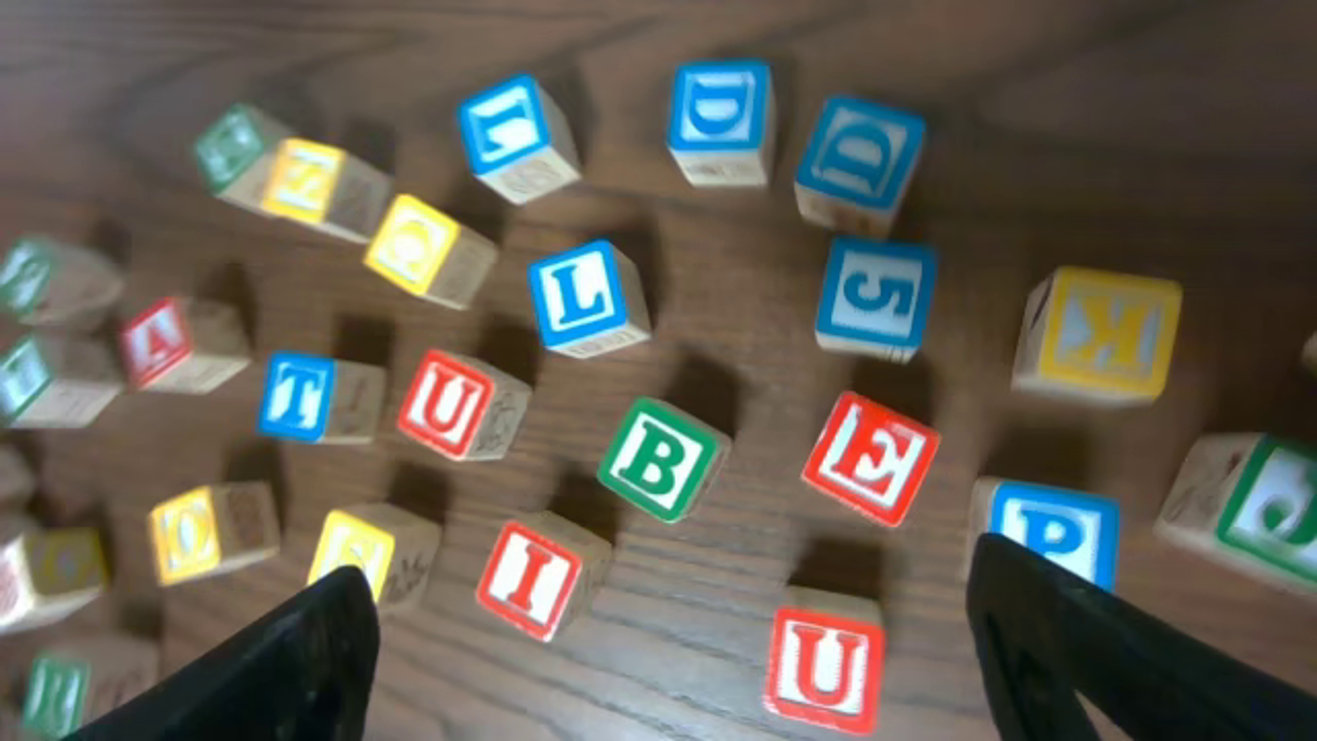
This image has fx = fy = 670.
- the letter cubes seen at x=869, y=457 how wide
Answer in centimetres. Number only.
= 3
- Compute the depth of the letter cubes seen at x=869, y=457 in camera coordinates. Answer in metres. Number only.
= 0.19
